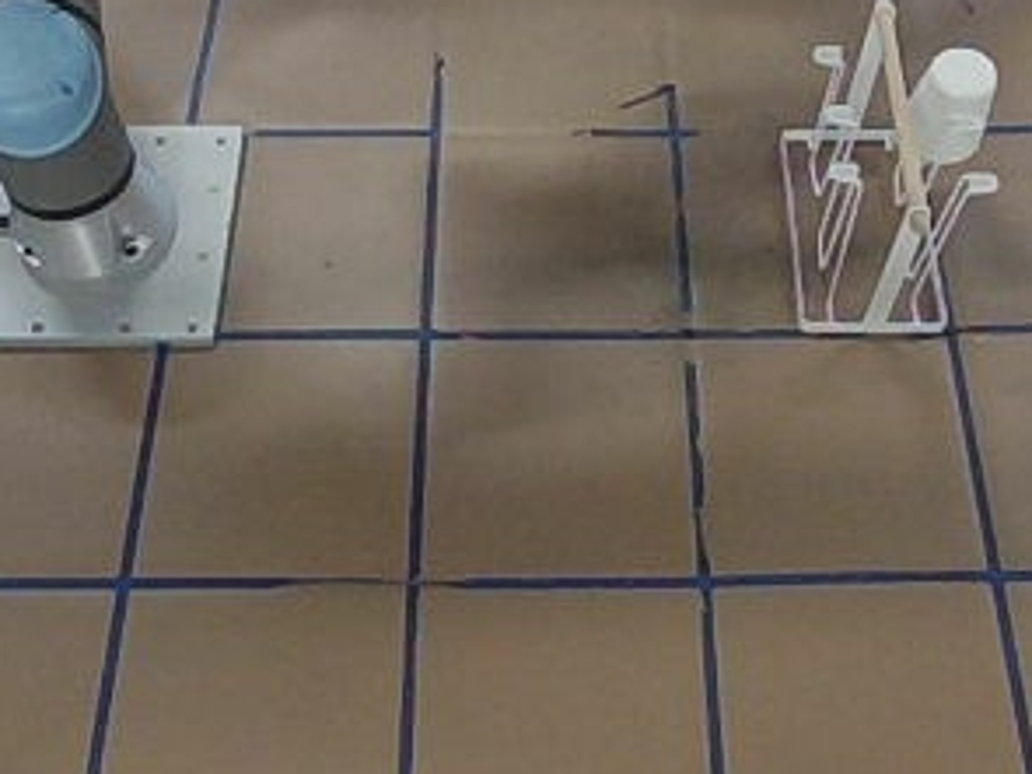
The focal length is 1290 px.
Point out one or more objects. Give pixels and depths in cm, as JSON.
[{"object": "white ikea cup", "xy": [953, 103], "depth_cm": 112.0}, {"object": "white wire cup rack", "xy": [869, 222], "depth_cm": 123.7}]
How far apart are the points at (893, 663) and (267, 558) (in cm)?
51.7
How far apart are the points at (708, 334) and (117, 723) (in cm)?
60.0
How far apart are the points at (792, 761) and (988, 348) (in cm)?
42.5
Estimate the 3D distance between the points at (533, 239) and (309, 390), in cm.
26.0
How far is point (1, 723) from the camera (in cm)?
100.8
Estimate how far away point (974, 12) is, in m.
1.379
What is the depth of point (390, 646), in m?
1.036
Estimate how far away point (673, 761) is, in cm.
98.7
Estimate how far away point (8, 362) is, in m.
1.171
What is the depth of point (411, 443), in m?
1.127
